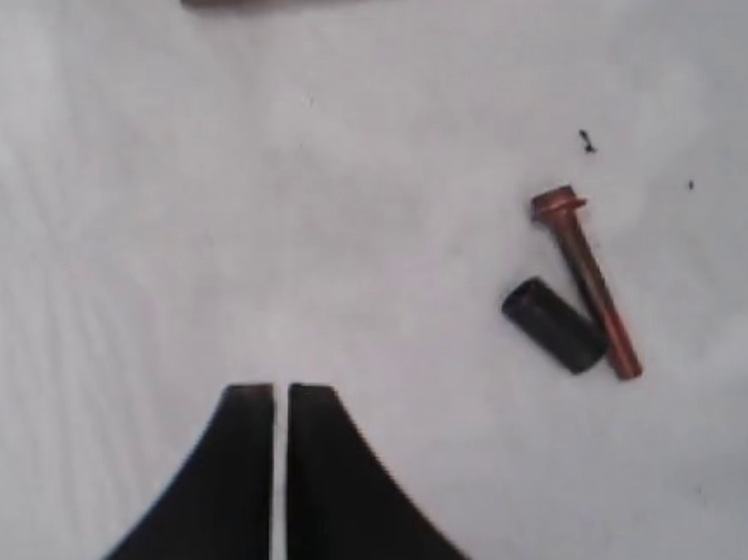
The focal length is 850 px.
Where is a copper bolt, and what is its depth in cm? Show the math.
Position in the image: (555, 207)
Edge pixels: (550, 191), (642, 365)
Apparent size = √((642 - 550)² + (365 - 191)²) = 197 px
Actual size ≈ 7.1 cm
Distance from the camera = focal length · actual size / apparent size = 850 · 7.1 / 197 = 30.6 cm
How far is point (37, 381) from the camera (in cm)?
26.9
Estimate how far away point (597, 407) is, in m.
0.31
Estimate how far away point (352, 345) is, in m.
0.29
